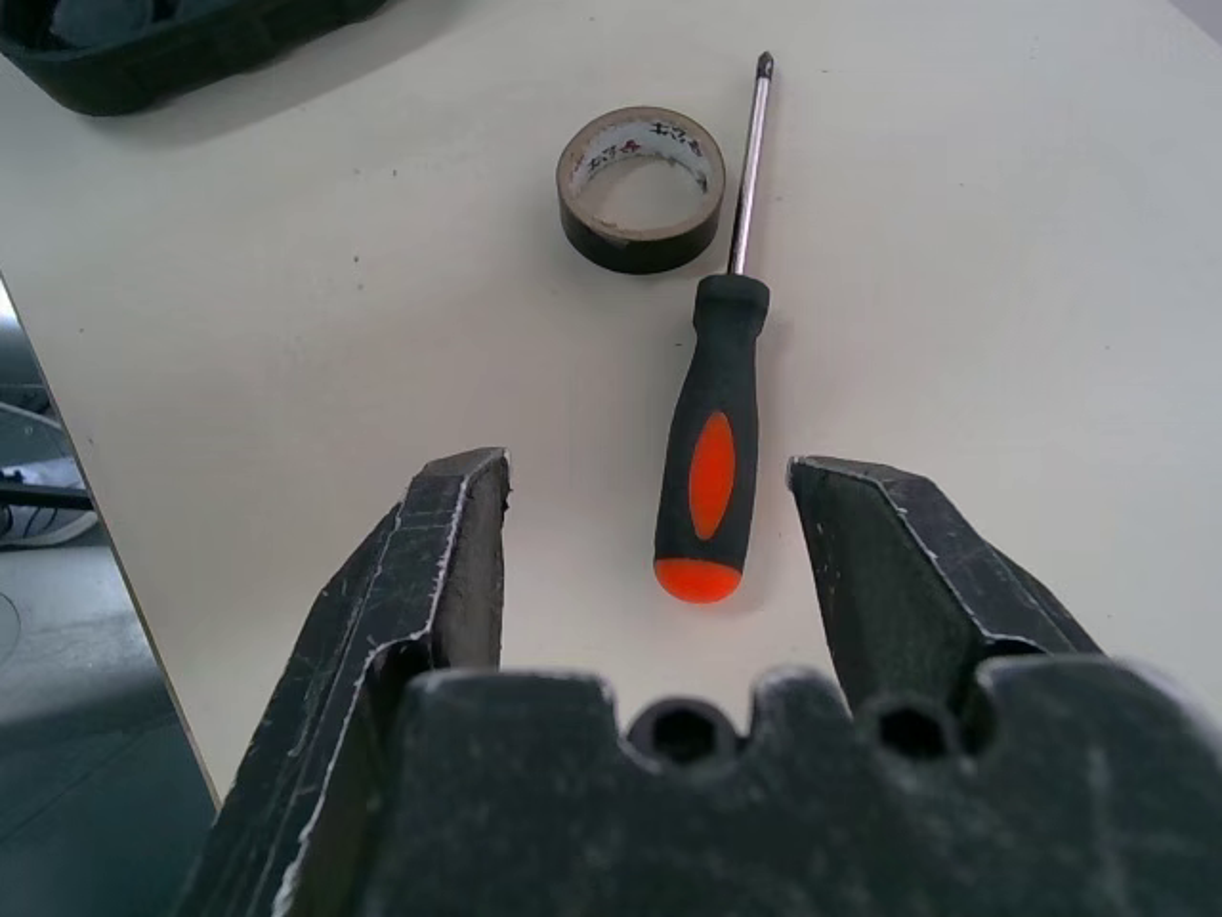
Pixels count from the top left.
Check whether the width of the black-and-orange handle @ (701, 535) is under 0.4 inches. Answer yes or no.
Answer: No.
